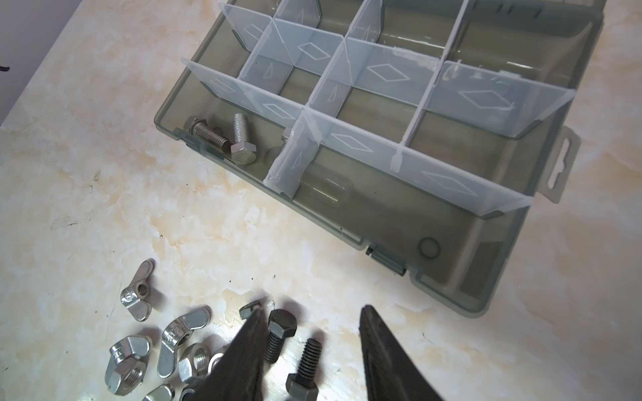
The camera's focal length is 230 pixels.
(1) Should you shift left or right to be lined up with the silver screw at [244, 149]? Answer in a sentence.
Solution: Relative to the gripper, the silver screw at [244, 149] is on the left.
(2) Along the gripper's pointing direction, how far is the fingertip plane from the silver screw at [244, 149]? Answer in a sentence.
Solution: In the pointing direction, the distance still to close between the jaws and the silver screw at [244, 149] is 0.145 m.
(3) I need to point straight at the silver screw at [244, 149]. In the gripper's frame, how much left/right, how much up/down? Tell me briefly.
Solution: Go 0.062 m to the left and 0.025 m up.
